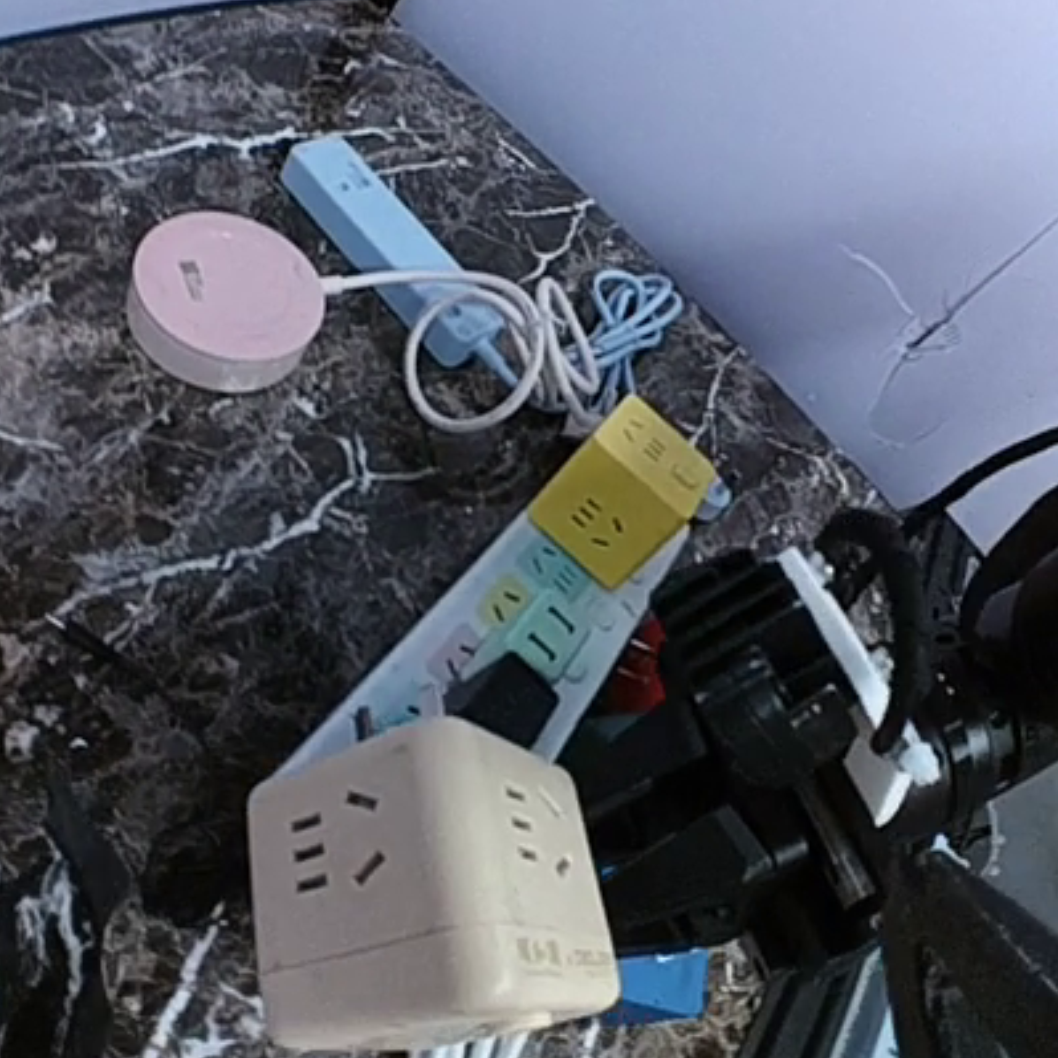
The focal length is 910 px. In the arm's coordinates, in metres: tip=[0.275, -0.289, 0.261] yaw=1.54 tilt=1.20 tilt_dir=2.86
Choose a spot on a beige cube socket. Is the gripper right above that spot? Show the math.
Beige cube socket: at (425, 889)
Where the gripper would land: (285, 984)
Offset right in the image ≈ 0.015 m
Offset up in the image ≈ 0.016 m
Image right, in the arm's axes = (cos(yaw), sin(yaw)) = (cos(1.54), sin(1.54)) = (0.031, 1.000)
Image up, in the arm's axes = (-sin(yaw), cos(yaw)) = (-1.000, 0.031)
Move = offset right * image right + offset up * image up = 0.015 * (0.031, 1.000) + 0.016 * (-1.000, 0.031) = (-0.016, 0.015) m
Target = tip + move = (0.275, -0.289) + (-0.016, 0.015) = (0.259, -0.274) m
Length of the move = sqrt((-0.016)^2 + 0.015^2) = 0.022 m
Lined up (within 0.02 m)? 0.022 >= 0.02, so no
